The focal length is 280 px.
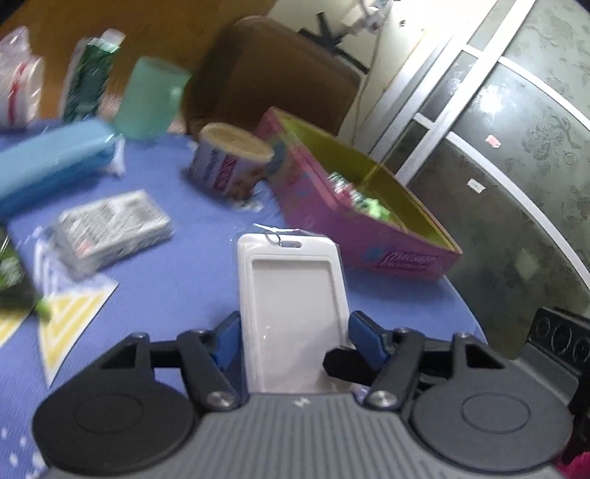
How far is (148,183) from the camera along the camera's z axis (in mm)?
227

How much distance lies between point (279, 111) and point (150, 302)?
41.0 cm

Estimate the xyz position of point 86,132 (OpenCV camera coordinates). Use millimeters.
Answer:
(-177, -100, 157)

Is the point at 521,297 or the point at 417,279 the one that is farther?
the point at 521,297

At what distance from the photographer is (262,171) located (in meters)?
0.291

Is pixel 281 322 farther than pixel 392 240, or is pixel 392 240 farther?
pixel 392 240

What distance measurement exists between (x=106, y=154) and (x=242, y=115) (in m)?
0.315

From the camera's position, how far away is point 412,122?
647mm

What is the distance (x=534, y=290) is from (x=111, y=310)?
2.315 ft

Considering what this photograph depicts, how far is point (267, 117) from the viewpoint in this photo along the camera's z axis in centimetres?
41.0

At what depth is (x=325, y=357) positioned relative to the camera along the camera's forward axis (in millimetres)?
132

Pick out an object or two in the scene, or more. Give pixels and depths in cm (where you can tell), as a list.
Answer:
- snack cup [233,162]: 25.8 cm
- yellow-striped paper [70,317]: 10.7 cm
- teal mug [152,99]: 25.9 cm
- clear plastic sleeve [293,308]
- flat grey packet [111,224]: 15.4 cm
- pink tin box [353,224]: 25.6 cm

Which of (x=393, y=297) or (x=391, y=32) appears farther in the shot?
(x=391, y=32)

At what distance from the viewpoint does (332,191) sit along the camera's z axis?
25.2 centimetres

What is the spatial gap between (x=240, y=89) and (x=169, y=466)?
489 millimetres

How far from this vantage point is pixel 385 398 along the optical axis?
6.0 centimetres

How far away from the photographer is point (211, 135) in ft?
0.847

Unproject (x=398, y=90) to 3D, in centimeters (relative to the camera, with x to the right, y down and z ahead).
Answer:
(26.0, -43.7, 61.3)
